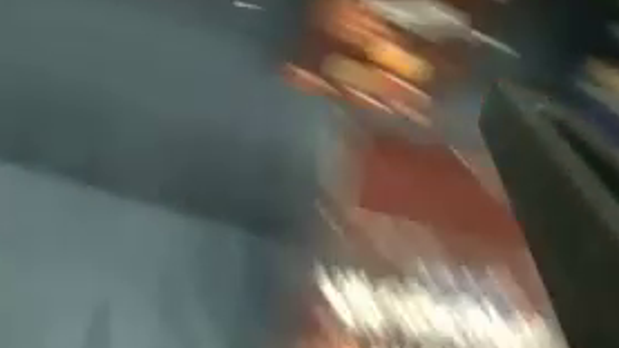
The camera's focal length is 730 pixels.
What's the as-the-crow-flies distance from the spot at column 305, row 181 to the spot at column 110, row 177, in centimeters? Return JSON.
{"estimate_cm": 9.8}

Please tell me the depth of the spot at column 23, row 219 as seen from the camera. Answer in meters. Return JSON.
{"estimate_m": 0.328}

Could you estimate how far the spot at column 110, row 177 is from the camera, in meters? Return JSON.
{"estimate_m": 0.352}

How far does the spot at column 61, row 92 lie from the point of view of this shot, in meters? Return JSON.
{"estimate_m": 0.373}

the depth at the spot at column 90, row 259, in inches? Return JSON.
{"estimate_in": 12.8}

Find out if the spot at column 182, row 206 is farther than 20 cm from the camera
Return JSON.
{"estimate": true}

